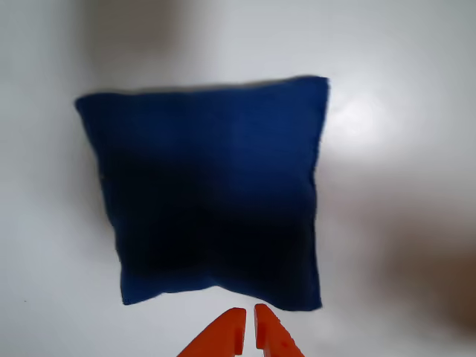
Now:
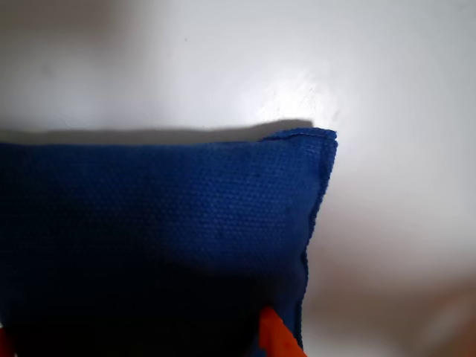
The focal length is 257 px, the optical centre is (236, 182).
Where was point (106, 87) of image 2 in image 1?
[189, 70]
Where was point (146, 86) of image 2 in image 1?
[213, 69]
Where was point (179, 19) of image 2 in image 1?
[236, 23]
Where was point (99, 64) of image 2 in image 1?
[185, 56]
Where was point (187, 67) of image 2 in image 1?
[240, 54]
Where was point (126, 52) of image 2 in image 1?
[202, 47]
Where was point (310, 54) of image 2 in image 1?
[328, 38]
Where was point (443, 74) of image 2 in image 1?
[443, 47]
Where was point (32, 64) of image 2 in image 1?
[146, 57]
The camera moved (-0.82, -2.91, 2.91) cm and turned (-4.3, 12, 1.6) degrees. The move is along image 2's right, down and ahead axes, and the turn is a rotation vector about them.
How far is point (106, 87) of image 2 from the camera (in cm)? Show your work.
In image 1: (189, 70)
Lens distortion: small
With the camera's turn undone = (189, 70) rotated by (4.3, -12, -1.6) degrees = (123, 40)
Shift in y = 40 − 87 = -47 px
Pixels from centre = 40 − 182 = -142 px
Depth = (focal length × move down − pixels from centre × move ahead) / shift = (257 × (-2.91) − (-142) × 2.91) / (-47) = (-747.87 − (-413.22)) / (-47) = -334.65 / (-47) = 7.1 cm
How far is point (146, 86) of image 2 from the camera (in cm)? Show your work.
In image 1: (213, 69)
Lens distortion: small
With the camera's turn undone = (213, 69) rotated by (4.3, -12, -1.6) degrees = (151, 41)
Shift in y = 41 − 86 = -45 px
Pixels from centre = 41 − 182 = -141 px
Depth = (focal length × move down − pixels from centre × move ahead) / shift = (257 × (-2.91) − (-141) × 2.91) / (-45) = (-747.87 − (-410.31)) / (-45) = -337.56 / (-45) = 7.5 cm
